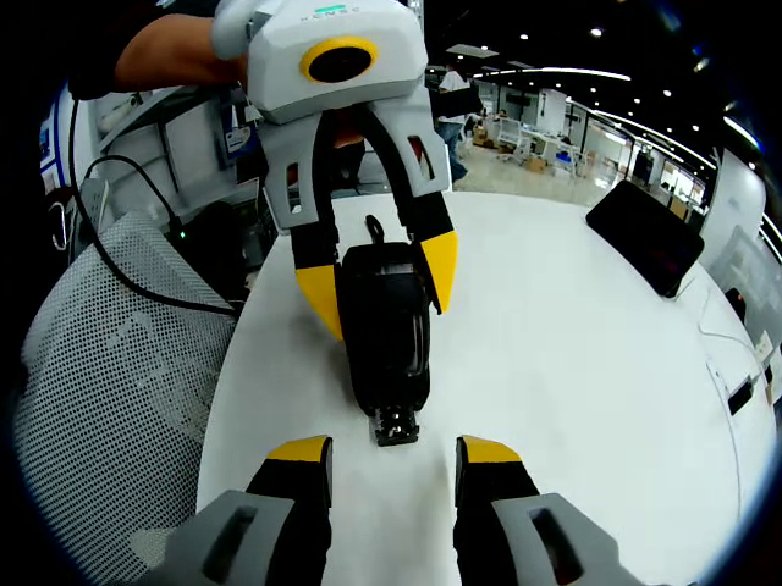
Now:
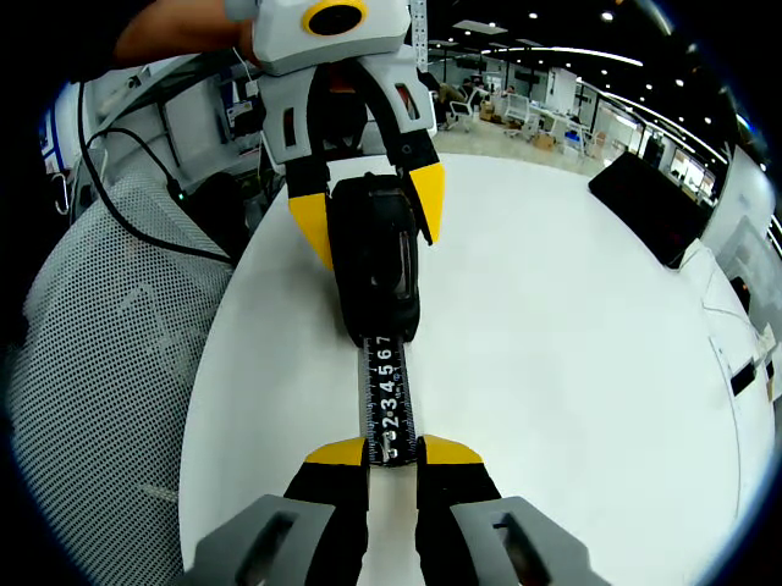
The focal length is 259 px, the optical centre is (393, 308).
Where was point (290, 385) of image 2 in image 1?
hidden
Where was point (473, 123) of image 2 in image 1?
[466, 149]
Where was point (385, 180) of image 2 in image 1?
[396, 248]
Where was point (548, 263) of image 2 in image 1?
[549, 308]
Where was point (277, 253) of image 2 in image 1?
[280, 303]
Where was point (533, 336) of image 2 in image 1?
[536, 388]
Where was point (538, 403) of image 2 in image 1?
[541, 453]
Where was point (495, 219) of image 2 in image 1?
[496, 263]
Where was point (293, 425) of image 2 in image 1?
hidden
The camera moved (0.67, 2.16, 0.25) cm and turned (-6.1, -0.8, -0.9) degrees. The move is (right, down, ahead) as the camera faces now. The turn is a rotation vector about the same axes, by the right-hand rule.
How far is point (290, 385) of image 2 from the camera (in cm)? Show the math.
Match in image 1: hidden, so can't triangulate
Depth ≈ 14.1 cm
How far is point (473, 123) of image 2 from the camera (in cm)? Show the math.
Match in image 1: (466, 149)
Lens distortion: too large to triangulate
Depth ≈ 318.7 cm
